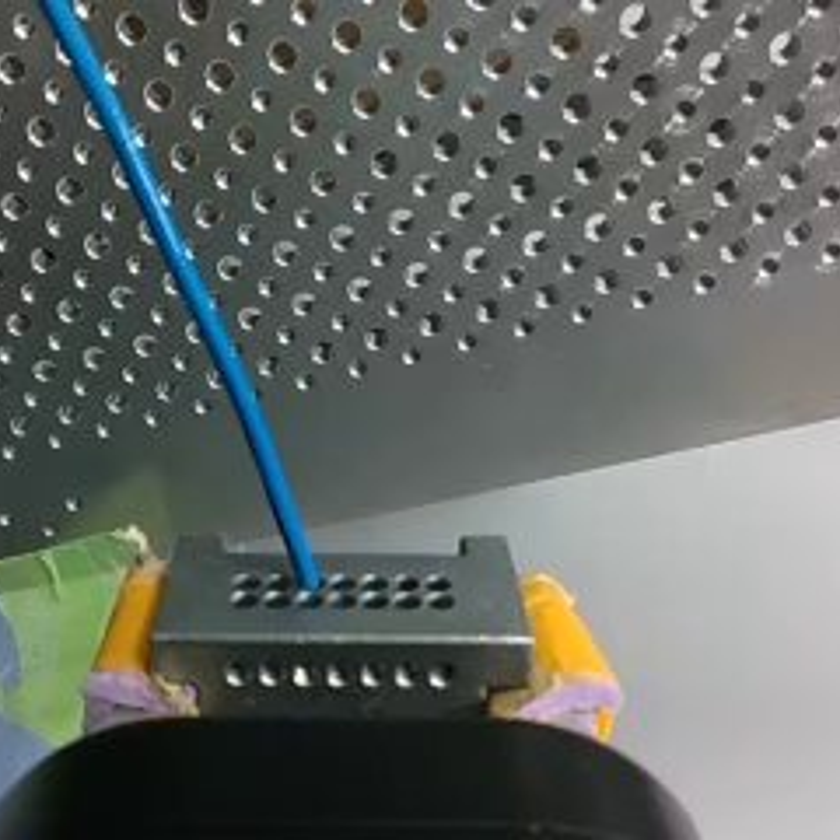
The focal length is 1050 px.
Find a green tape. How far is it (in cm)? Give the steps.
Position in the image: (54, 586)
Edge pixels: (8, 715), (63, 545)
Apparent size = sqrt((63 - 8)**2 + (715 - 545)**2) = 179 px
Actual size ~ 7.4 cm
Depth = focal length * actual size / apparent size = 1050 * 7.4 / 179 = 43.4 cm
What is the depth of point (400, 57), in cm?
31.5
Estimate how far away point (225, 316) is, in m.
0.37
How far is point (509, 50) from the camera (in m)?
0.31
